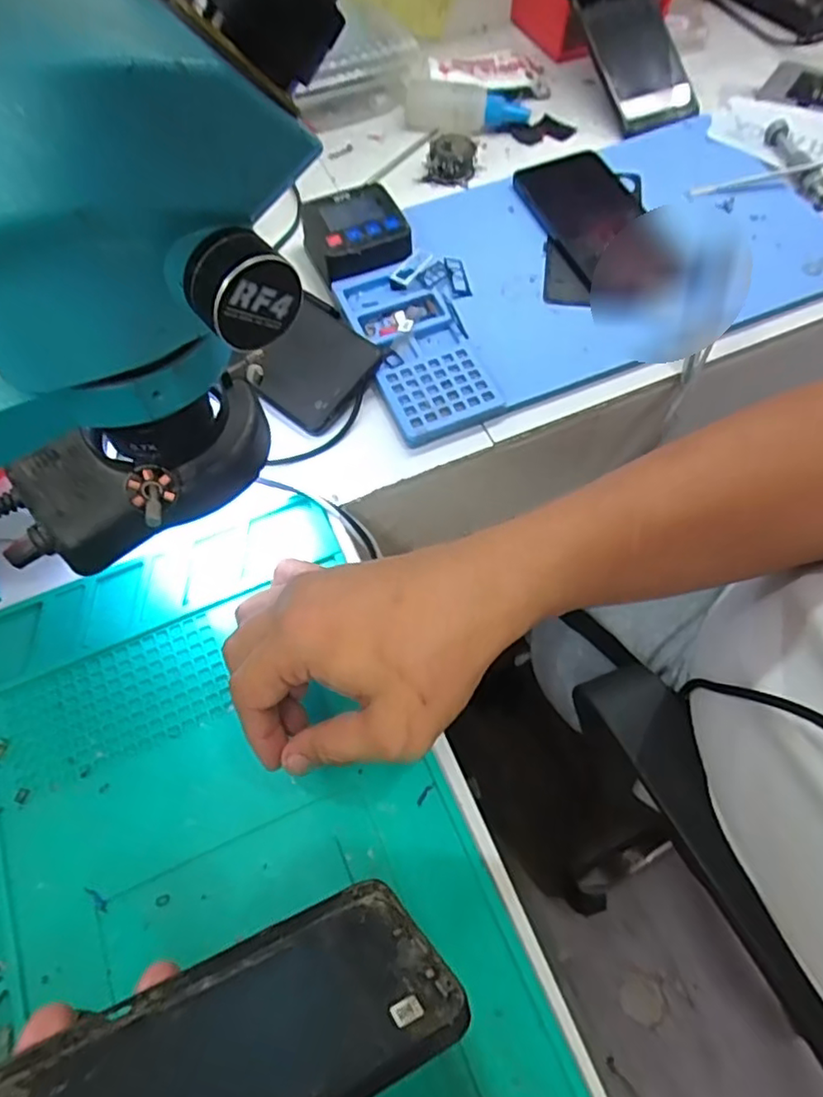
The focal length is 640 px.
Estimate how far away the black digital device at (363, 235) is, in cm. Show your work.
Edge pixels: (305, 252), (405, 217)
True span ~ 8.1 cm
Apparent span = sqrt((405 - 305)**2 + (252 - 217)**2) = 106 px
Distance = focal length * true span / apparent span = 640 * 8.1 / 106 = 48.9 cm
